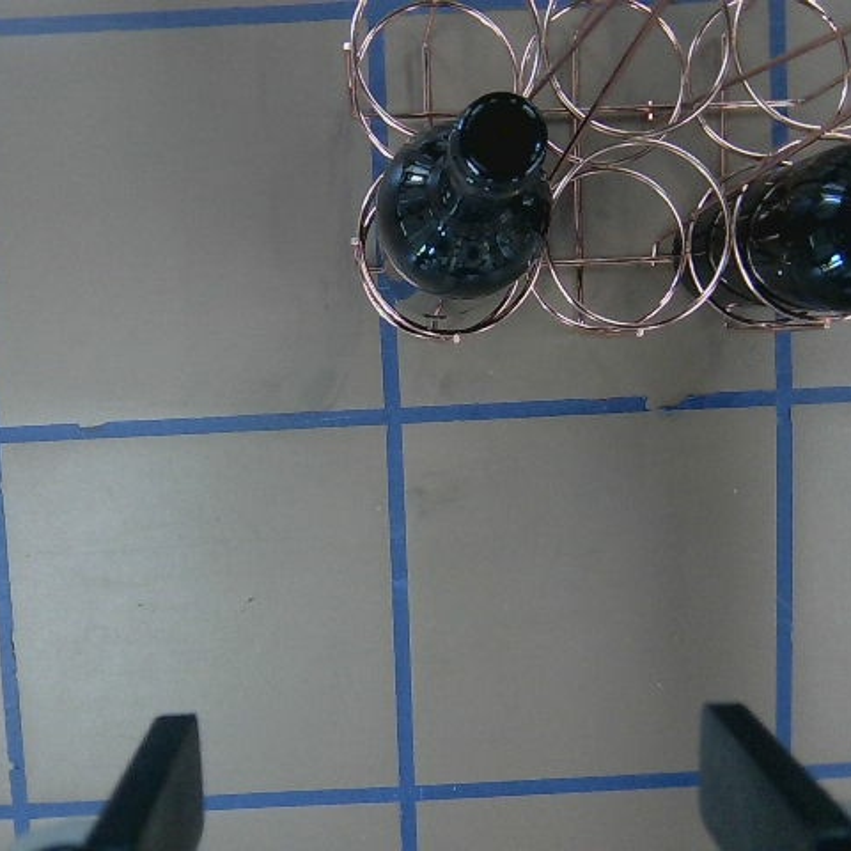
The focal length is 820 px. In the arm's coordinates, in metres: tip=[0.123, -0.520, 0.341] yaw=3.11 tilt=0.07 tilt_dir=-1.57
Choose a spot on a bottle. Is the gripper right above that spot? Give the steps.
Bottle: at (479, 169)
Going straight down, the gripper lands at: (406, 506)
Error right in the image ≈ 0.017 m
Error up in the image ≈ 0.131 m
Image right, in the arm's axes = (cos(yaw), sin(yaw)) = (cos(3.11), sin(3.11)) = (-1.000, 0.032)
Image up, in the arm's axes = (-sin(yaw), cos(yaw)) = (-0.032, -1.000)
Move = error right × image right + error up × image up = 0.017 × (-1.000, 0.032) + 0.131 × (-0.032, -1.000) = (-0.021, -0.130) m
Goal = tip + move = (0.123, -0.520) + (-0.021, -0.130) = (0.102, -0.650) m
Distance to move = √((-0.021)² + (-0.130)²) = 0.132 m
Lined up (within 0.02 m)? 0.132 ≥ 0.02, so no
